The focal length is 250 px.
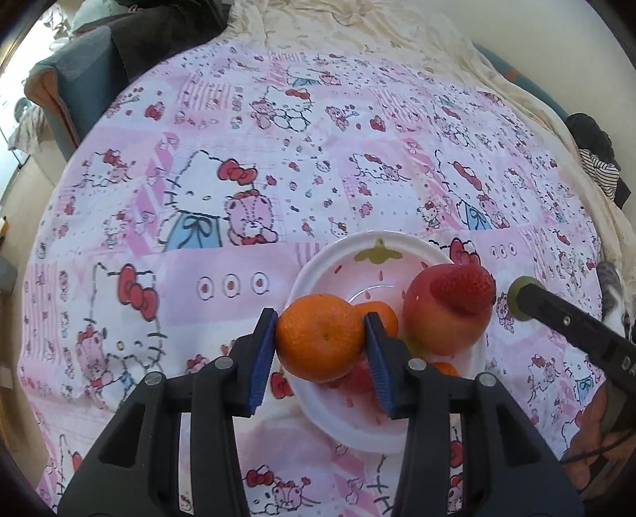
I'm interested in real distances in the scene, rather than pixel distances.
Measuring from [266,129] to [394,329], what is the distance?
270 mm

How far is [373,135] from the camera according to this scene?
31.5 centimetres

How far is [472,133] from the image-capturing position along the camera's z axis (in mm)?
391

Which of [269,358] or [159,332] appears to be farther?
[159,332]

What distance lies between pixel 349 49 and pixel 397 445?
0.90m

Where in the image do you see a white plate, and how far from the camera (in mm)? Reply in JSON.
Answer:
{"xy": [397, 431], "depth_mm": 155}

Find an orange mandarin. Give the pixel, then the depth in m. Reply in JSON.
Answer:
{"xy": [320, 337], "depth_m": 0.100}

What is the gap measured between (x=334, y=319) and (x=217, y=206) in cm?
15.6

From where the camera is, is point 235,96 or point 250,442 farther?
point 235,96

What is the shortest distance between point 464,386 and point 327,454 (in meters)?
0.14

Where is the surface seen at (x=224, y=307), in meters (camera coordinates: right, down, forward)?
(-0.074, 0.041, 0.179)

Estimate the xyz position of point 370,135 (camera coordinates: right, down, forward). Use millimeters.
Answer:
(72, -169, 313)

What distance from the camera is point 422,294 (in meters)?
0.18

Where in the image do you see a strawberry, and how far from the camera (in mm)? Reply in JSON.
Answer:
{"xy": [463, 284], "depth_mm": 141}

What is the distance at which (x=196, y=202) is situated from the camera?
204 mm

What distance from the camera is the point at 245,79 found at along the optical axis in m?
0.34

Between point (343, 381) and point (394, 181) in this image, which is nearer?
point (343, 381)

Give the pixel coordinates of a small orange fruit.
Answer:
(383, 317)

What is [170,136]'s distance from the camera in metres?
0.23

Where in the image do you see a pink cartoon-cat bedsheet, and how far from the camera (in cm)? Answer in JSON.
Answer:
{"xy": [223, 207], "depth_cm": 20.3}

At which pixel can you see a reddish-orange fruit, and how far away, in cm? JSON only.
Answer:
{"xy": [444, 323], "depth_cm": 15.7}

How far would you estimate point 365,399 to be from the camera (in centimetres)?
17.3

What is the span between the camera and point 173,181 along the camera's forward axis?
8.32 inches
